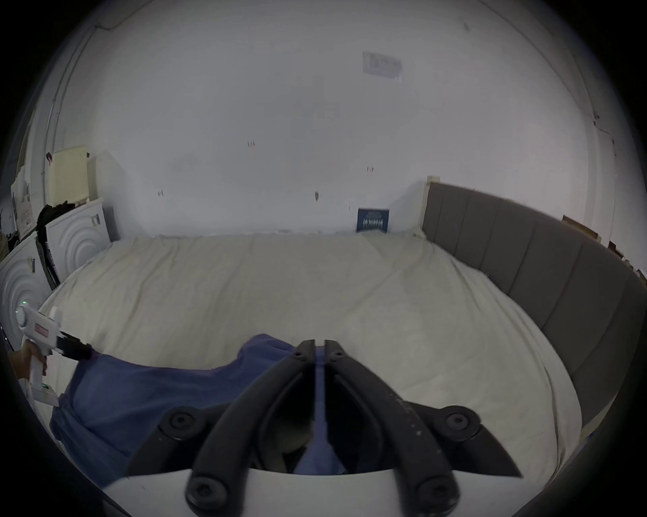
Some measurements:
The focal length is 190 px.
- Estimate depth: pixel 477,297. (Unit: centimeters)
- around 41.4 cm
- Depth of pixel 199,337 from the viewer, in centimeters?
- around 32.2 cm
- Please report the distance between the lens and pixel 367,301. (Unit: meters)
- around 0.447 m
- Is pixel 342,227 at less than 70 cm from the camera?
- no
